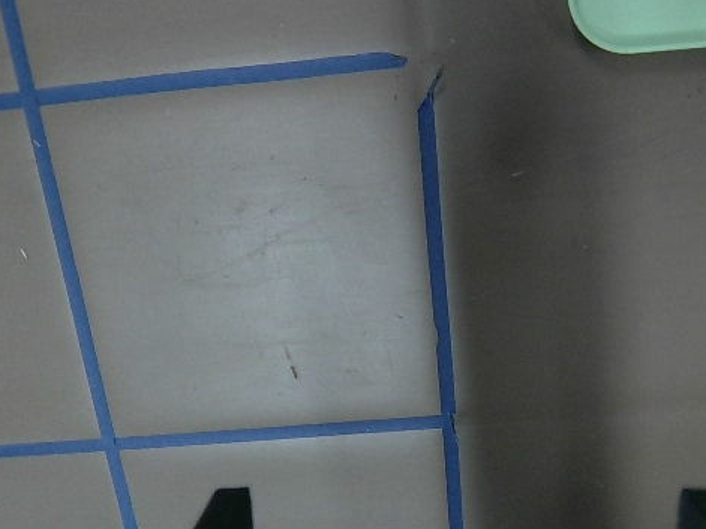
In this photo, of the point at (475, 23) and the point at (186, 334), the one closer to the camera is the point at (475, 23).
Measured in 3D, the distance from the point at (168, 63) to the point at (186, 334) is 0.176 m.
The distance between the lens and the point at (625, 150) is 0.417 m.
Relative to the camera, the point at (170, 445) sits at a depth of 0.500 m.
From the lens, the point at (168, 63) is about 0.431 m away.
